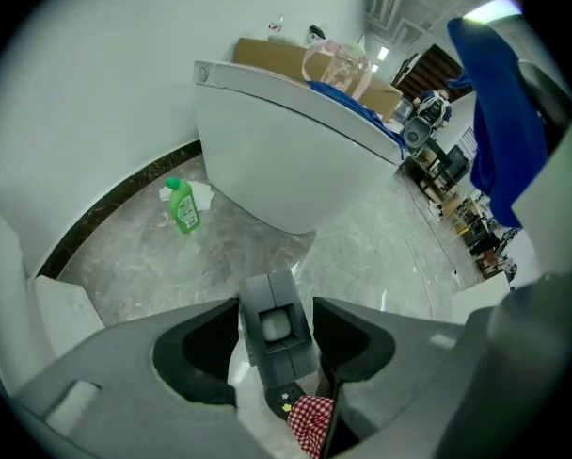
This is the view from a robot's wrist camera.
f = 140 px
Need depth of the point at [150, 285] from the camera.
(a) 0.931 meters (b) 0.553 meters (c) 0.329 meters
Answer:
c
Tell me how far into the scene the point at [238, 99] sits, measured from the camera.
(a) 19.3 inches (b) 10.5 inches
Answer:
b
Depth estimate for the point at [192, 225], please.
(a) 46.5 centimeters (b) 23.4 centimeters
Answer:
a
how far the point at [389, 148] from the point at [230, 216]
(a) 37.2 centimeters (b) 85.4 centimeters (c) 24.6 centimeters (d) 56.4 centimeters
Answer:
d
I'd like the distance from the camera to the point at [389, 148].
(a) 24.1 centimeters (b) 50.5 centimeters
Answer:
a
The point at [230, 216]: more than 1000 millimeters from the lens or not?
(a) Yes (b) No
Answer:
b
